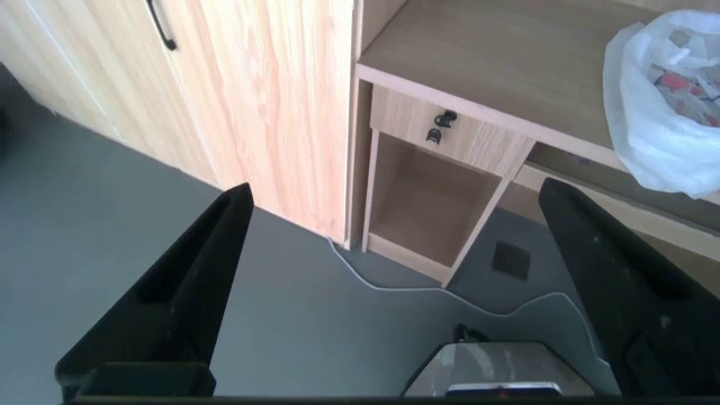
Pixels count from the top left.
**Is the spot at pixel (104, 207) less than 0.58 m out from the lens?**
No

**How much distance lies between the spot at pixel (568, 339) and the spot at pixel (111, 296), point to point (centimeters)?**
126.2 cm or so.

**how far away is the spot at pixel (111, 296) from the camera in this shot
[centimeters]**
It's 102.3 cm away.

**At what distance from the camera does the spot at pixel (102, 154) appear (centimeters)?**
I'd estimate 130.9 cm.

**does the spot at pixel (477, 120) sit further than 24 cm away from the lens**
Yes

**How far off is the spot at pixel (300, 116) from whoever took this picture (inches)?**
Looks like 28.6 in.

